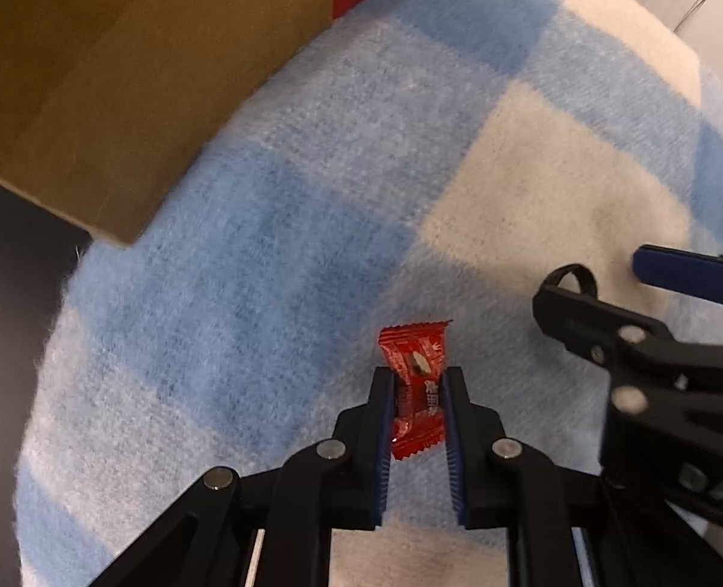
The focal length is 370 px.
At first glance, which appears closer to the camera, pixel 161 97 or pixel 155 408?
pixel 161 97

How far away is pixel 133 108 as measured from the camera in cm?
9.3

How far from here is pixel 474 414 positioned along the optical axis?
0.09m

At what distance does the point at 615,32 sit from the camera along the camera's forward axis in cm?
16.2

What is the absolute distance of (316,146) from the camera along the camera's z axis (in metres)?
0.14

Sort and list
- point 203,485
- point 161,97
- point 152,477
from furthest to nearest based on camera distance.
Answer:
point 152,477 > point 161,97 > point 203,485

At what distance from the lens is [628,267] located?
0.463 ft

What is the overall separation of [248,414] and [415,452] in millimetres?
64

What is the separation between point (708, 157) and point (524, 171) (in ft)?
0.53

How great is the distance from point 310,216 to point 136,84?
3.28 inches

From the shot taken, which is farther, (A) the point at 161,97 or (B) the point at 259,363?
(B) the point at 259,363

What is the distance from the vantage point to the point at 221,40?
0.10 m

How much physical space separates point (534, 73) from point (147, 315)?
21.7cm

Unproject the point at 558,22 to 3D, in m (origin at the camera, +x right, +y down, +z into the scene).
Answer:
(0.116, -0.171, 0.160)

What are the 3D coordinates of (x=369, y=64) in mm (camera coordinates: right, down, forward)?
(0, -107, 149)

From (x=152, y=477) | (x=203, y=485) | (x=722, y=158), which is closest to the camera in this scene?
(x=203, y=485)

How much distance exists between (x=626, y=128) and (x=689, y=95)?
0.336 feet

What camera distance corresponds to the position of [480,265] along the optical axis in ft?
0.46

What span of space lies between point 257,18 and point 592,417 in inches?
8.54

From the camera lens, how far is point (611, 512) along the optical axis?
0.164ft

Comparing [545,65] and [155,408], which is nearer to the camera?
[155,408]

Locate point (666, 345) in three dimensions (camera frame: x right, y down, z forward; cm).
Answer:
(6.8, 1.3, 6.2)

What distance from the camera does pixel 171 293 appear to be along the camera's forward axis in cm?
13.6
